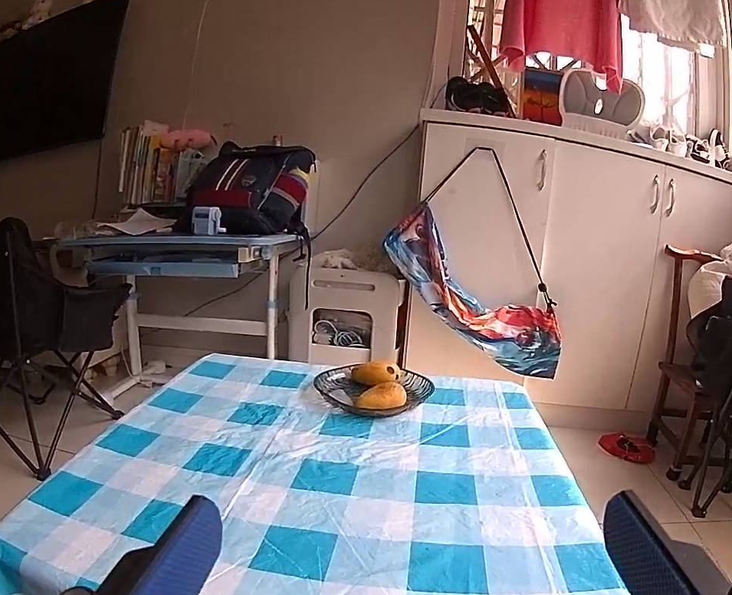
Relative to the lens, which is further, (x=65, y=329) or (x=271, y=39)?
(x=271, y=39)

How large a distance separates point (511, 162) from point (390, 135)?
18.44 inches

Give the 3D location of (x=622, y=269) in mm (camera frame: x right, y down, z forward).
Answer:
(814, -113, 1355)

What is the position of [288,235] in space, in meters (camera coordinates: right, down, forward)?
(-0.231, -0.186, 1.389)

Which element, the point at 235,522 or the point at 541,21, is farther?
the point at 541,21

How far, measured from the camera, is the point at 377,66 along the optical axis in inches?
62.35

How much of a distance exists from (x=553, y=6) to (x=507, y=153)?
0.556m

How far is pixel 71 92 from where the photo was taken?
1689 millimetres

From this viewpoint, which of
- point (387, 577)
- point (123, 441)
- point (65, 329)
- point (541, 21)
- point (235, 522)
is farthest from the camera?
point (541, 21)

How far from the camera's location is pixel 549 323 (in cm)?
135.1

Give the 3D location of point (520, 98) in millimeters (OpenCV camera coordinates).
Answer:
(571, -793, 1655)

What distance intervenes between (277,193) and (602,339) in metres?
1.109

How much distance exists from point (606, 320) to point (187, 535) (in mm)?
1535

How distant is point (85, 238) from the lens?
128.3cm

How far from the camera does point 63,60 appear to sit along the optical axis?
1.664 m

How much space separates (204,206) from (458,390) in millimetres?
939

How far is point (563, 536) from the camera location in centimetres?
30.8

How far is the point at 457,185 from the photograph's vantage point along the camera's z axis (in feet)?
4.549

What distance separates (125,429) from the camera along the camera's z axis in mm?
454

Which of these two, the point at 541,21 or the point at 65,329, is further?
the point at 541,21

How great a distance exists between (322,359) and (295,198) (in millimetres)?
527

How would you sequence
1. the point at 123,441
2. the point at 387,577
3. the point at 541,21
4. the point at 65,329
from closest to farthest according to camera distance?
1. the point at 387,577
2. the point at 123,441
3. the point at 65,329
4. the point at 541,21

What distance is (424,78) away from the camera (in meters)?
1.570
